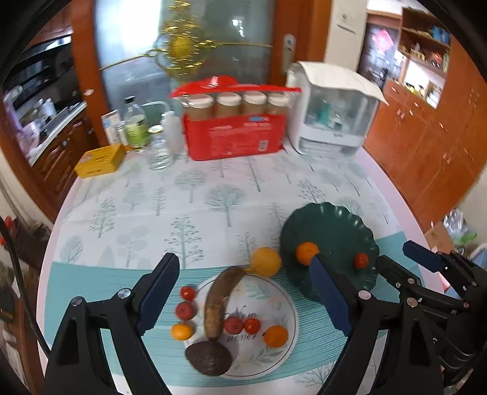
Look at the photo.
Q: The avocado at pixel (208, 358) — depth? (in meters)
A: Maybe 0.192 m.
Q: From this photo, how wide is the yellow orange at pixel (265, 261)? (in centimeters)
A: My estimate is 5.4 cm.
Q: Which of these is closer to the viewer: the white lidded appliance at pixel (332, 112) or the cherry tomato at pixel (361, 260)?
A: Looks like the cherry tomato.
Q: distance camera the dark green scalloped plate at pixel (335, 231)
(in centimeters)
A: Somewhere near 38.8 cm.
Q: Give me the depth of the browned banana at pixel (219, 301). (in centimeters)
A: 27.1 cm.
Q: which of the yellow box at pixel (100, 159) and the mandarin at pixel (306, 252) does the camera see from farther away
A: I'd go with the yellow box.
